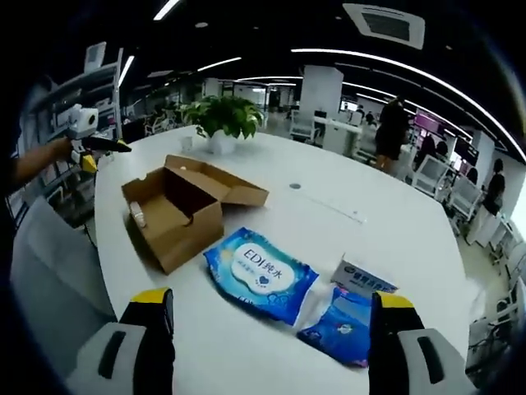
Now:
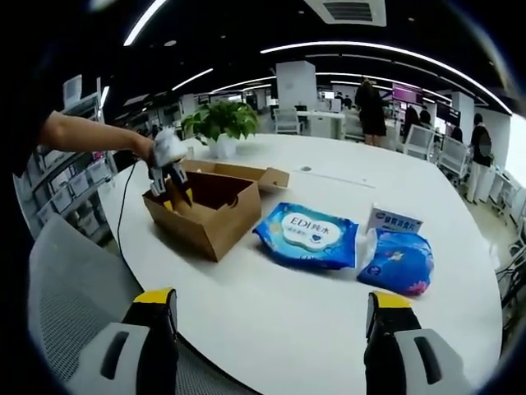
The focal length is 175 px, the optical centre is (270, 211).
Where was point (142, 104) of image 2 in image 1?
[165, 79]
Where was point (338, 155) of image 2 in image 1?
[337, 176]
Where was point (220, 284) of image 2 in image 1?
hidden
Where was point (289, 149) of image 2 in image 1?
[288, 158]
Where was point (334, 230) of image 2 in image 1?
[289, 275]
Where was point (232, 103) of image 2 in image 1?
[237, 99]
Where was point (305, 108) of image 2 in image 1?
[324, 115]
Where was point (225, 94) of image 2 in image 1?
[250, 84]
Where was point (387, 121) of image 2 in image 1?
[404, 145]
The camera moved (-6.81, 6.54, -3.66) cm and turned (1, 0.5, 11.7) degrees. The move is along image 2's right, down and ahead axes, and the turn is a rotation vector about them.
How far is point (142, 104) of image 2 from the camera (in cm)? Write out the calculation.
Match in image 1: (165, 79)
Lens distortion: too large to triangulate
Depth by eye ≈ 388.1 cm
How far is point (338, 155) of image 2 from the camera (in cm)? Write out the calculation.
Match in image 1: (337, 176)
Lens distortion: too large to triangulate
Depth by eye ≈ 73.4 cm
